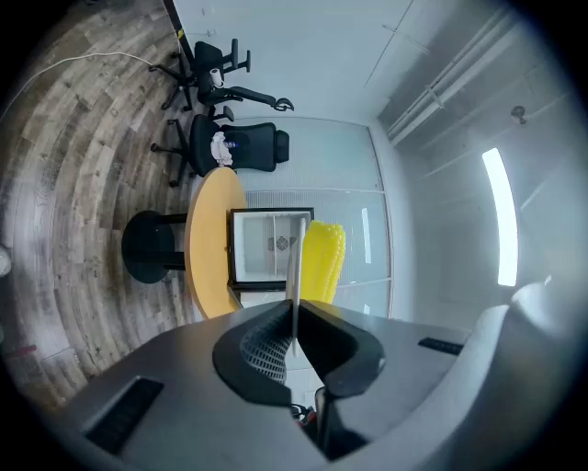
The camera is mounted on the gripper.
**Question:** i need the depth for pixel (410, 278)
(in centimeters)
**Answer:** 145.0 cm

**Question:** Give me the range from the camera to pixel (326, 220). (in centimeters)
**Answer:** 142.2 cm

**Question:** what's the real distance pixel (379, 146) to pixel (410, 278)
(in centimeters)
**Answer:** 183.8 cm

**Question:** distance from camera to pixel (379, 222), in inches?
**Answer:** 58.4 in

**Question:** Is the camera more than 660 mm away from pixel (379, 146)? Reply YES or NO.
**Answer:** YES

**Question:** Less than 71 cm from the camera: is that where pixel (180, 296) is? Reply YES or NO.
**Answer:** NO

